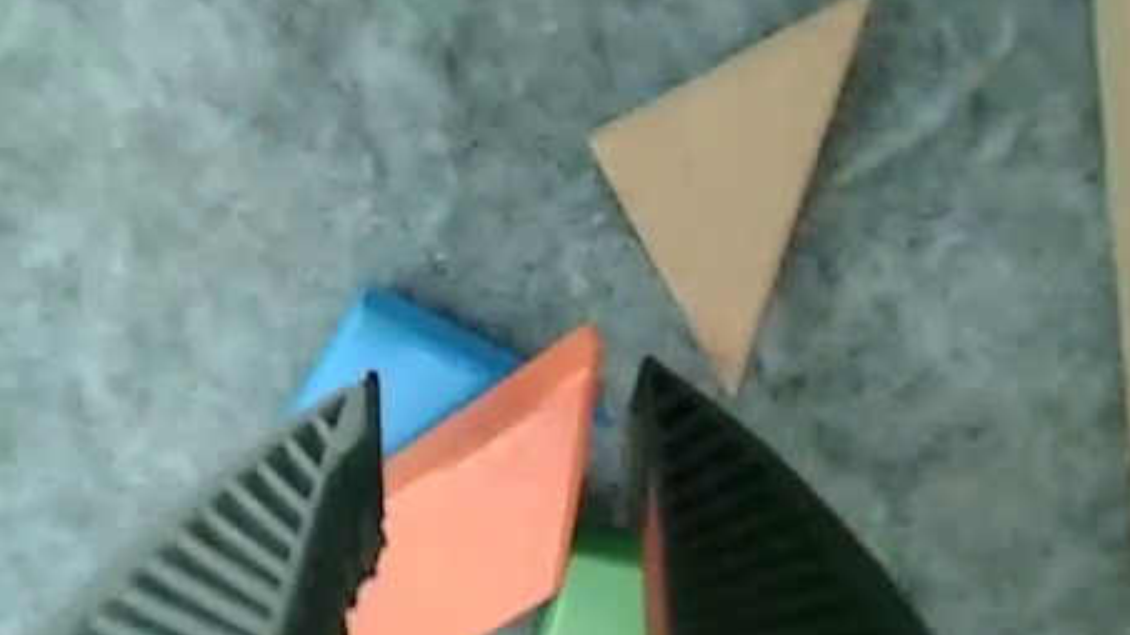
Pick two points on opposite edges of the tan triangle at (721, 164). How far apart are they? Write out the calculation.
Real span ≈ 2.4 cm
Opposite edges: (606, 124), (809, 195)
Apparent span = sqrt((809 - 606)^2 + (195 - 124)^2) = 215 px
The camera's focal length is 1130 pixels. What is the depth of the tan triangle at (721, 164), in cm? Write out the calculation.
Distance from the camera = focal length * real span / apparent span = 1130 * 2.4 / 215 = 12.6 cm
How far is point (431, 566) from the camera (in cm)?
13.0
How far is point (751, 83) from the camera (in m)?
0.123
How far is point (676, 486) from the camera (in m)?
0.105
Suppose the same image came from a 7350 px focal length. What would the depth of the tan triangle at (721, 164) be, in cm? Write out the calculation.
Distance from the camera = focal length * real span / apparent span = 7350 * 2.4 / 215 = 82.0 cm
